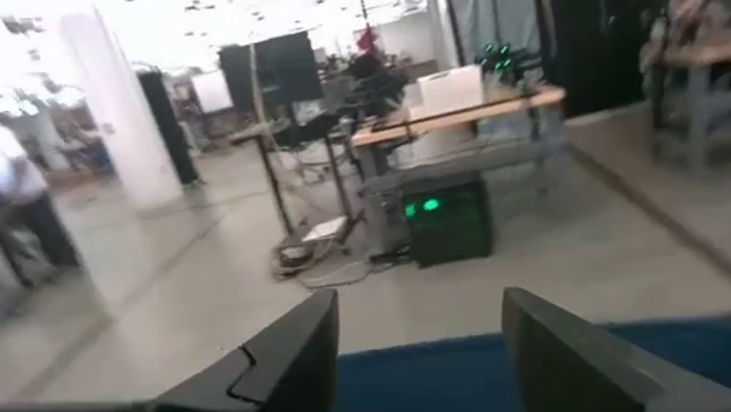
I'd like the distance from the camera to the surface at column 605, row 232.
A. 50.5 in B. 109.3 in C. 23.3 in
B
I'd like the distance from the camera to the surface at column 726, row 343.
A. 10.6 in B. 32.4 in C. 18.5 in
A
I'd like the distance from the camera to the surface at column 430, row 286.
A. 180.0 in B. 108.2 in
B
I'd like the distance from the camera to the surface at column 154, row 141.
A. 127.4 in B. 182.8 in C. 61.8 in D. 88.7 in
B
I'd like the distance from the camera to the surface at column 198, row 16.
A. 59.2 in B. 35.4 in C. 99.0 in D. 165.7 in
D
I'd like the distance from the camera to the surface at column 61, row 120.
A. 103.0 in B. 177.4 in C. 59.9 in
B
